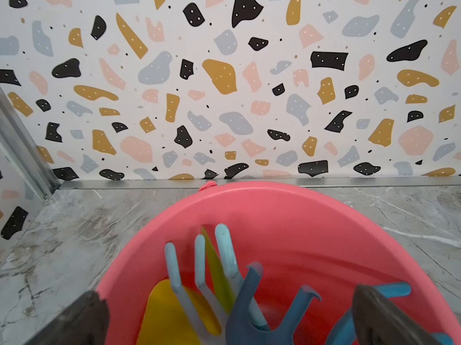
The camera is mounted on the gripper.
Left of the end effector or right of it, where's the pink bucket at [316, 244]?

right

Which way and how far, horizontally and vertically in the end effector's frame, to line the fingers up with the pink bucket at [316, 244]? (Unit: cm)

Move the gripper 7.3 cm to the right and 7.2 cm down.

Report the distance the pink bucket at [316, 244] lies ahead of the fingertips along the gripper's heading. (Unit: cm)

10.0 cm ahead.

